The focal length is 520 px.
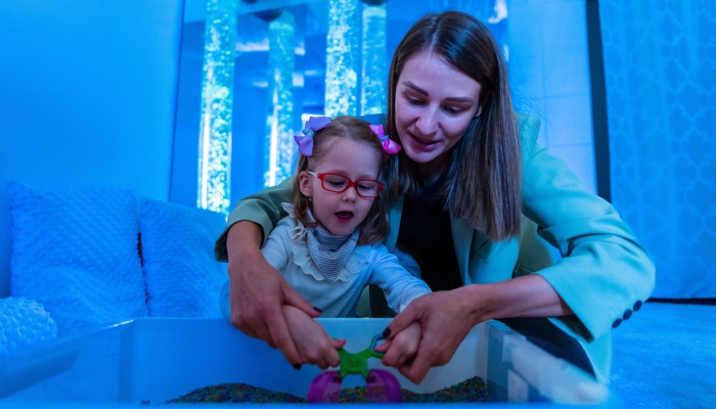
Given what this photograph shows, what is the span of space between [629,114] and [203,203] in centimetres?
241

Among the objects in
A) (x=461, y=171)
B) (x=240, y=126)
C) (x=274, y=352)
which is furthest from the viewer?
(x=240, y=126)

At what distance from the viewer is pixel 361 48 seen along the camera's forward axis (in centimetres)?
272

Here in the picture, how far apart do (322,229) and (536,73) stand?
89.3 inches

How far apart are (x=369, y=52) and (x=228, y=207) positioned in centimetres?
108

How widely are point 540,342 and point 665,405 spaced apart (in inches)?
32.3

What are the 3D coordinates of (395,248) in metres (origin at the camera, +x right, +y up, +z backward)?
(0.09, -0.10, -1.18)

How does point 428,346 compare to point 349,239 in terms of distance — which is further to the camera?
point 349,239

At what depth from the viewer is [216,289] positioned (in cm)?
170

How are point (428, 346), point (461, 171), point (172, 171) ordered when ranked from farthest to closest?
point (172, 171), point (461, 171), point (428, 346)

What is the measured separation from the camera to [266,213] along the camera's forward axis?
1.10 meters

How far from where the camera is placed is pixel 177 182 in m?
2.42

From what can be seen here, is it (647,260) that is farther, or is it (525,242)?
(525,242)

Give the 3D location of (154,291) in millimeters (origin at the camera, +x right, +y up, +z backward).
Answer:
(-588, -253, -1492)

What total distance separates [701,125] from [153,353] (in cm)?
315

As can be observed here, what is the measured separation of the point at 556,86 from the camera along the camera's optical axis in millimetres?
2934

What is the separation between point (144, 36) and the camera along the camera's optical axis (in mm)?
1830

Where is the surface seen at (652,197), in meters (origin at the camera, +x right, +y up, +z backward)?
(1.66, 0.04, -2.91)

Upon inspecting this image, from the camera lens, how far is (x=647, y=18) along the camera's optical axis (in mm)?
2963

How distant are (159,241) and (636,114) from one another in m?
2.69

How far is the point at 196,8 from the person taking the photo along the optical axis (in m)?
2.56

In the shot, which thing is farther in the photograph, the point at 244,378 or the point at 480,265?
the point at 480,265

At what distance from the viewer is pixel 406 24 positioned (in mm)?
2752
